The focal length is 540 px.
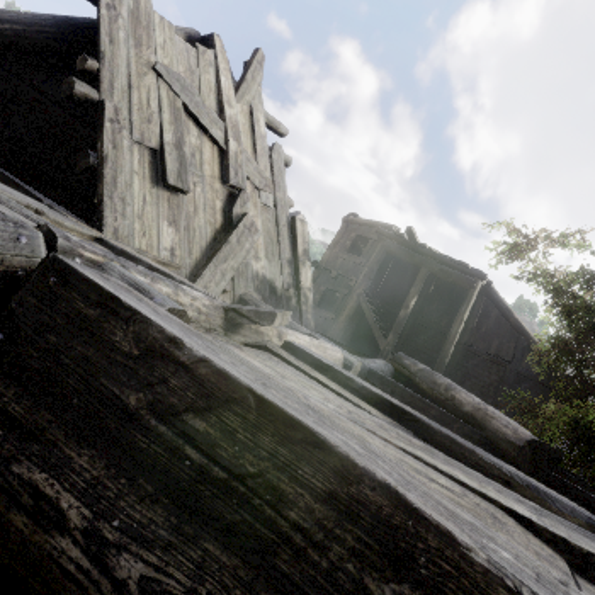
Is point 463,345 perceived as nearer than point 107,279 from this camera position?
No

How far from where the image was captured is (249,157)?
26.7 ft

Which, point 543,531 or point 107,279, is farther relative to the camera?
point 543,531

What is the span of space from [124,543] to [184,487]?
20cm

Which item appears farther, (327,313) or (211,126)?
(327,313)

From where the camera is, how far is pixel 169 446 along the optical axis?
5.90 feet

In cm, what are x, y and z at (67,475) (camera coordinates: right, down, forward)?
(-67, 52, 179)

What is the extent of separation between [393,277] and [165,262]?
20.4 m

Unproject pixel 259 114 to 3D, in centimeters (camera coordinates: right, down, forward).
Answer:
(-59, -297, 876)

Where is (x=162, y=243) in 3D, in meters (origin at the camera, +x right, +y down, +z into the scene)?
(-1.47, -0.62, 6.35)

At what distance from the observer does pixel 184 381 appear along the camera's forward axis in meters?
1.84

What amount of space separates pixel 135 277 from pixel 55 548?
119 centimetres

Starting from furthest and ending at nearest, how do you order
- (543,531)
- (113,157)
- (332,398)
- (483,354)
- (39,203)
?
(483,354), (113,157), (39,203), (332,398), (543,531)

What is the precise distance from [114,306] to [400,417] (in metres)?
2.61

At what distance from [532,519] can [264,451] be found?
1.55 metres

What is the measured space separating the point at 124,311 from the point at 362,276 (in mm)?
22127

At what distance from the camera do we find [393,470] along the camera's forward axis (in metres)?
1.84

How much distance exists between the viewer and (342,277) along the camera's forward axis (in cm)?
2432

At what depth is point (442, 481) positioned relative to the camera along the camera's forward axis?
101 inches

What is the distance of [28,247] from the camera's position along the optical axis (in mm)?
2203

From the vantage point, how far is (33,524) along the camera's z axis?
174 centimetres

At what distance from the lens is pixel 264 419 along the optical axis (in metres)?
1.75

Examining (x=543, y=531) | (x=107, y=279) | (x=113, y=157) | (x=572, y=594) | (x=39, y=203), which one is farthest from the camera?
(x=113, y=157)
